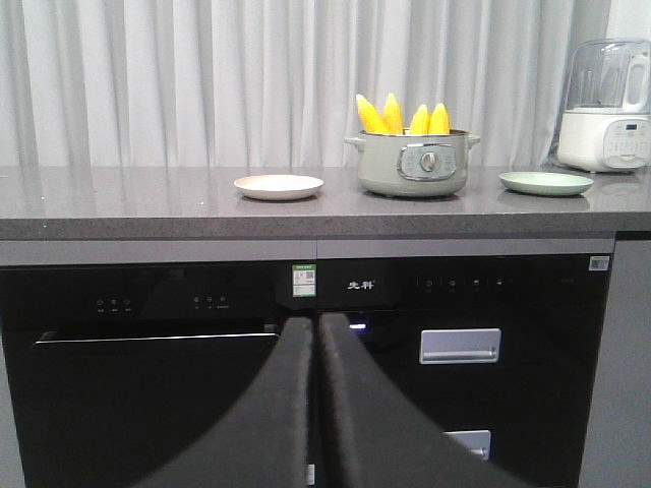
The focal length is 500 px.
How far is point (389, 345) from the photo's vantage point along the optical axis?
1.01 meters

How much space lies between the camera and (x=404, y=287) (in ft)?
3.21

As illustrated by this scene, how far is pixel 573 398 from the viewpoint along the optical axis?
42.10 inches

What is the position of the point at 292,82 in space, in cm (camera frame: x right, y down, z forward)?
(-6.8, -40.6, 148.3)

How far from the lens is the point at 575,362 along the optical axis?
1048 mm

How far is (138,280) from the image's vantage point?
928 mm

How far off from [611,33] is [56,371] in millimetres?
1684

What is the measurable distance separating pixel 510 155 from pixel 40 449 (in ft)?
4.70

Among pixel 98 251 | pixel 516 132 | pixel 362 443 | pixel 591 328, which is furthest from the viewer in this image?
pixel 516 132

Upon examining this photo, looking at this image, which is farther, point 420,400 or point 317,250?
point 420,400

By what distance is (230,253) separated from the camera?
0.93 meters

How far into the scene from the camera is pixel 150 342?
938 mm

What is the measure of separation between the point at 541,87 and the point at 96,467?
1.52 m

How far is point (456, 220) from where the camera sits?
94.0cm

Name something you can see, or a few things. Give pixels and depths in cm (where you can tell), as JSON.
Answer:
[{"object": "green plate", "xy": [545, 184], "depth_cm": 107.2}, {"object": "pinkish plate", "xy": [277, 186]}, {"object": "pale green pot", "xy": [412, 164], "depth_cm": 99.9}]

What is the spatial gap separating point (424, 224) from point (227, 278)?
1.256 ft

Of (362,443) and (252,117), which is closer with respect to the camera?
(362,443)

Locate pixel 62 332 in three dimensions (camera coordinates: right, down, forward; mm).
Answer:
(-468, 208, 935)
